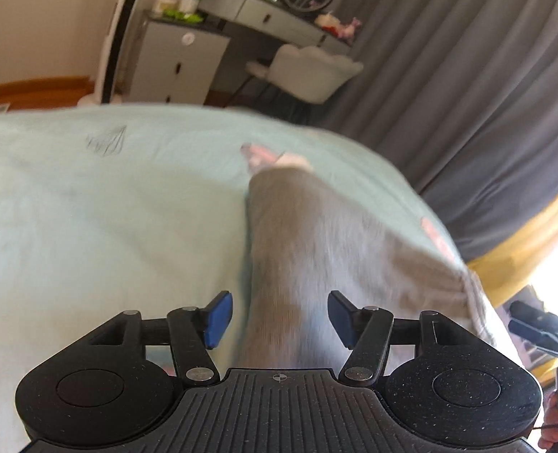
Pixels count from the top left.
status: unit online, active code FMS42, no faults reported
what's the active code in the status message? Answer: the active code is FMS42.
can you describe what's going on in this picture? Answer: a black two-fingered gripper is positioned over a pale surface with a rumpled piece of grey cloth on it. behind it there's a white chair, a small drawer unit and a long grey curtain. another dark gripper-like device pokes in from the right edge.
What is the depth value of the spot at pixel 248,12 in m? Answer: approximately 0.915 m
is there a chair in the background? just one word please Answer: yes
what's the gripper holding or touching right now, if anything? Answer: it doesn't look like it's gripping anything, since its fingers are open in front of the grey cloth.
